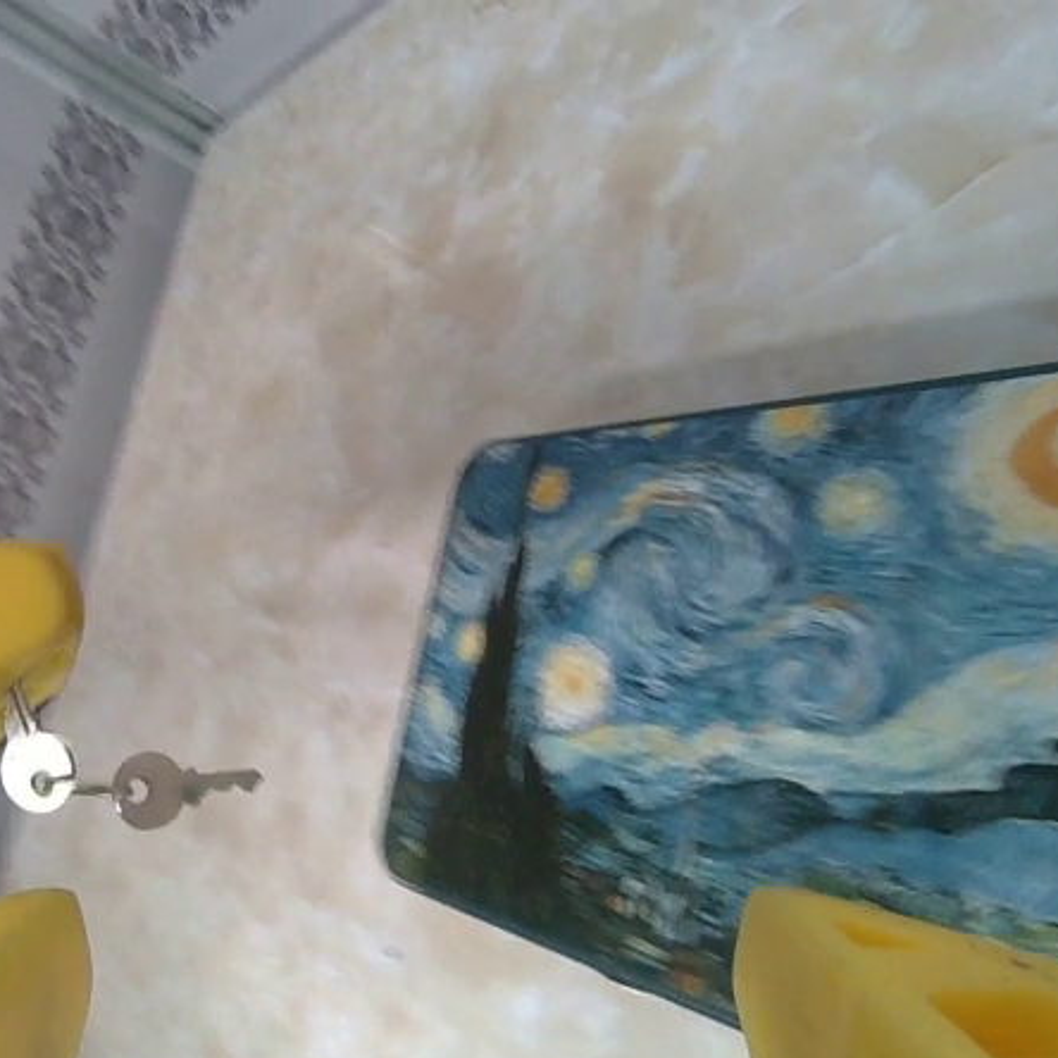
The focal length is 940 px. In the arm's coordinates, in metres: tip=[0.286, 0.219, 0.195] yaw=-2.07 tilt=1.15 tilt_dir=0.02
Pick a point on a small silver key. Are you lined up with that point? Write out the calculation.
Small silver key: pixel (175, 782)
Spot straight below the gripper: (1036, 991)
Gap right in the picture ≈ -0.088 m
Gap up in the picture ≈ 0.036 m
Picture right, in the arm's axes = (cos(yaw), sin(yaw)) = (cos(-2.07), sin(-2.07)) = (-0.479, -0.878)
Picture up, in the arm's axes = (-sin(yaw), cos(yaw)) = (0.878, -0.479)
Move = gap right × picture right + gap up × picture up = -0.088 × (-0.479, -0.878) + 0.036 × (0.878, -0.479) = (0.074, 0.060) m
New position = tip + move = (0.286, 0.219) + (0.074, 0.060) = (0.360, 0.279) m
Distance to move = √(0.074² + 0.060²) = 0.095 m
Lined up (within 0.02 m)? 0.095 ≥ 0.02, so no
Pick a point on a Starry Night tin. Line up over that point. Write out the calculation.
Starry Night tin: pixel (789, 692)
Spot straight below the gripper: (1036, 991)
Gap right in the picture ≈ -0.006 m
Gap up in the picture ≈ 0.053 m
Picture right, in the arm's axes = (cos(yaw), sin(yaw)) = (cos(-2.07), sin(-2.07)) = (-0.479, -0.878)
Picture up, in the arm's axes = (-sin(yaw), cos(yaw)) = (0.878, -0.479)
Move = gap right × picture right + gap up × picture up = -0.006 × (-0.479, -0.878) + 0.053 × (0.878, -0.479) = (0.049, -0.020) m
New position = tip + move = (0.286, 0.219) + (0.049, -0.020) = (0.335, 0.199) m
Distance to move = √(0.049² + (-0.020)²) = 0.053 m
Lined up already (within 0.02 m)? 0.053 ≥ 0.02, so no
